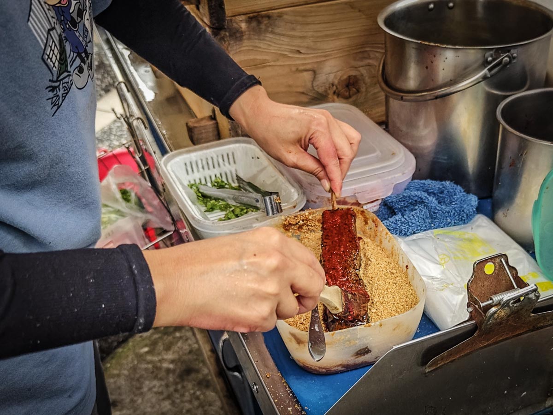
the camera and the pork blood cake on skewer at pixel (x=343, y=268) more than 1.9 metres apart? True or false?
false
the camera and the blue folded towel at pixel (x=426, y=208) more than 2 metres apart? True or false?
false
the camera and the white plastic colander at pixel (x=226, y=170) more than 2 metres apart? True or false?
false
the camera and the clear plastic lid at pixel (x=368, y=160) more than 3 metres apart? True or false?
false
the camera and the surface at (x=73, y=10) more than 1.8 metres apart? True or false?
false
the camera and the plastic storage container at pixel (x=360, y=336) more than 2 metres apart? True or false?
false
